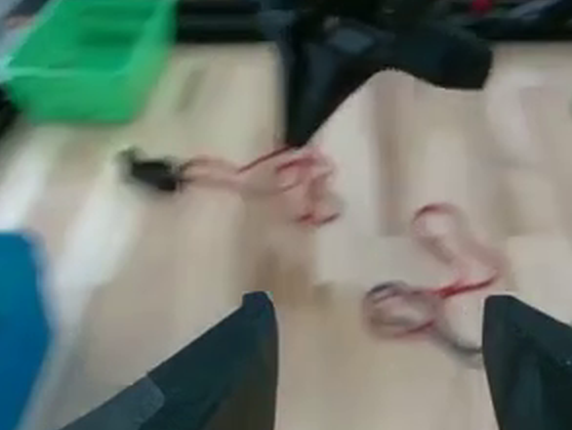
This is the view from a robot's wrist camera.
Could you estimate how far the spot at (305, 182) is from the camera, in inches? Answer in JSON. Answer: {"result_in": 19.2}
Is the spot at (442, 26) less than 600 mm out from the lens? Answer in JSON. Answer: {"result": true}
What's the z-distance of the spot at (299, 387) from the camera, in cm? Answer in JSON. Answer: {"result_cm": 35.8}
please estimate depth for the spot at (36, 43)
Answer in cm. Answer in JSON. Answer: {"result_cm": 57.9}
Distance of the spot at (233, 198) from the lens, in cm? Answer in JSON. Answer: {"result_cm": 47.9}
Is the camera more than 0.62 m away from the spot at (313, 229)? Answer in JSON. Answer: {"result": false}
